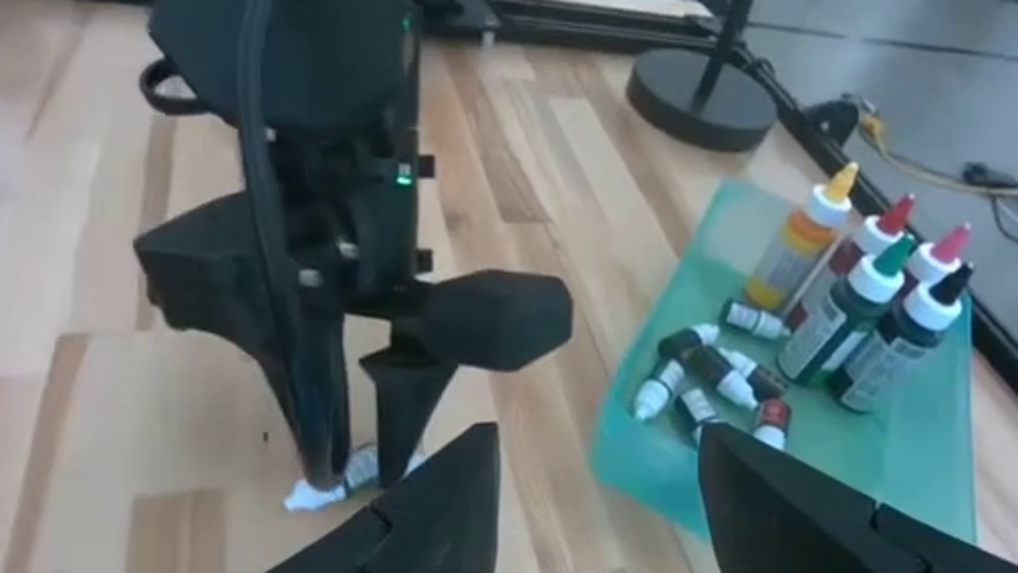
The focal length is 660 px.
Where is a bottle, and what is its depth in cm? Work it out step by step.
Position in the image: (914, 323)
Opposite edges: (839, 400), (972, 271)
Size in pixels = √((972 - 839)² + (400 - 271)²) = 185 px
Actual size ≈ 11.2 cm
Distance = focal length × actual size / size in pixels = 660 × 11.2 / 185 = 40.0 cm
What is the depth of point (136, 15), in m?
0.559
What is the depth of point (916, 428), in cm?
40.6
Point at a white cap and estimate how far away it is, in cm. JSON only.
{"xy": [873, 287], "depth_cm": 37.9}
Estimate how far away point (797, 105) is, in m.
0.694
